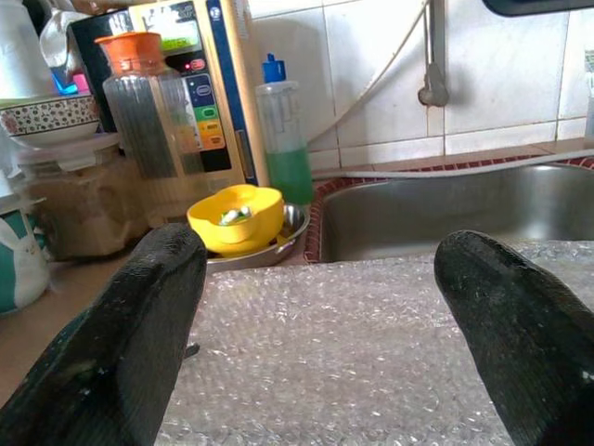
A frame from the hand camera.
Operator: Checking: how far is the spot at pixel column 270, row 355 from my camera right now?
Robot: It's about 25.2 centimeters away.
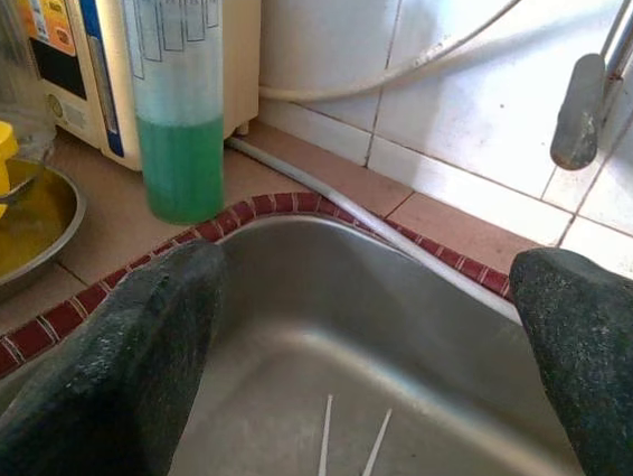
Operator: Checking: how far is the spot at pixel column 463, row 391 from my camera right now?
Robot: It's about 39.2 centimeters away.
